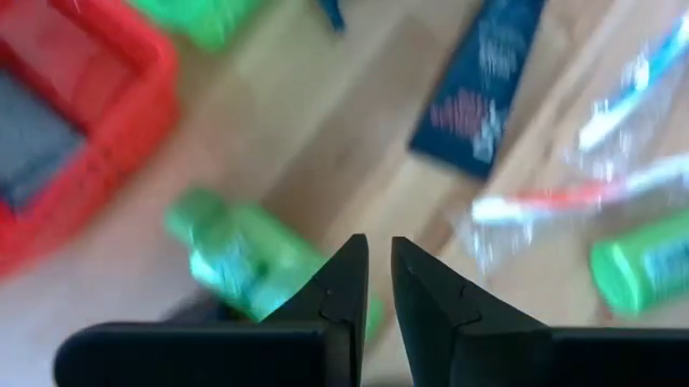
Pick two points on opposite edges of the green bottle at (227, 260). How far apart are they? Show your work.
Physical size ≈ 3.8 cm
Endpoints: (208, 287), (264, 212)
Apparent size = √((264 − 208)² + (287 − 212)²) = 94 px
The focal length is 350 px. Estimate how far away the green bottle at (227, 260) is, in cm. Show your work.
Distance = focal length × physical size / apparent size = 350 × 3.8 / 94 = 14.1 cm
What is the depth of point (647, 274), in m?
0.161
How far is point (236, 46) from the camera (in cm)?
16.4
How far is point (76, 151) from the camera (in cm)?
14.0
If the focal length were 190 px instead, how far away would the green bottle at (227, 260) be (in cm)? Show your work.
Distance = focal length × physical size / apparent size = 190 × 3.8 / 94 = 7.7 cm
